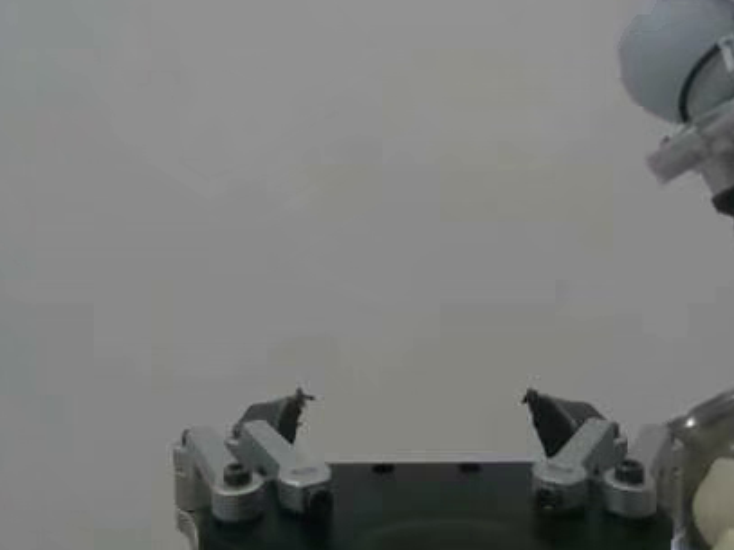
Prompt: How much distance separates the camera from pixel (83,18)?
Response: around 712 mm

Prompt: Can you tell me which is farther away, pixel (711,96) or pixel (356,381)?
Response: pixel (356,381)

Prompt: Work out how far pixel (253,193) is from the camera's viewpoint.
Response: around 690 mm

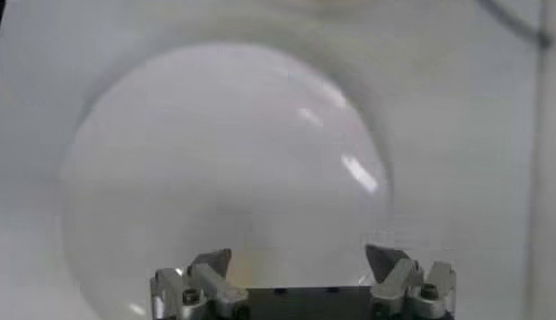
Prompt: How much distance separates the camera from pixel (518,234)?
Response: around 405 mm

Prompt: Work out how far pixel (88,311) is from the camera's viewpoint.
Response: around 351 mm

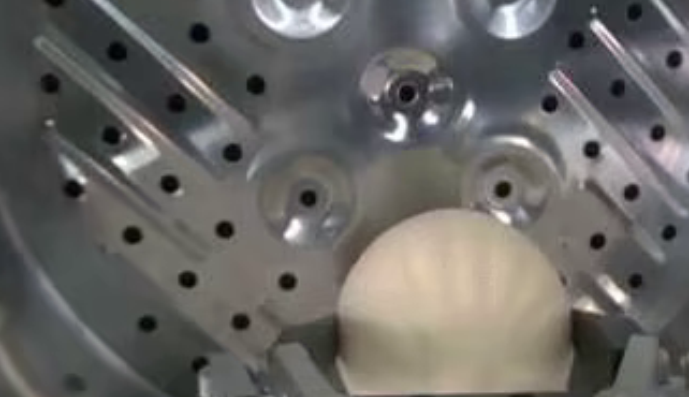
Prompt: How much distance separates the camera from pixel (679,284)?
Response: around 267 mm

Prompt: Work out how far pixel (198,234) is from the camera's viewpoint.
Response: around 257 mm

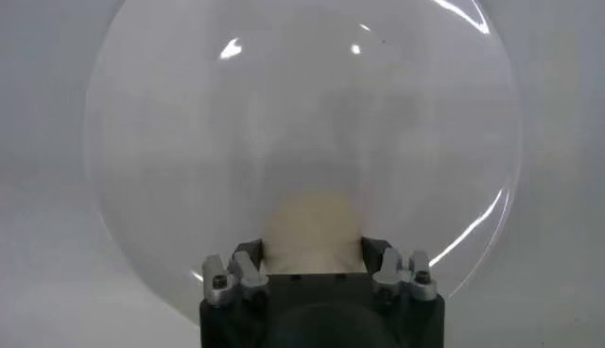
Prompt: How much distance separates the camera from pixel (160,266)?
Response: around 232 mm

Prompt: Work out how far pixel (28,322) is from the camera's viewpoint.
Response: around 238 mm

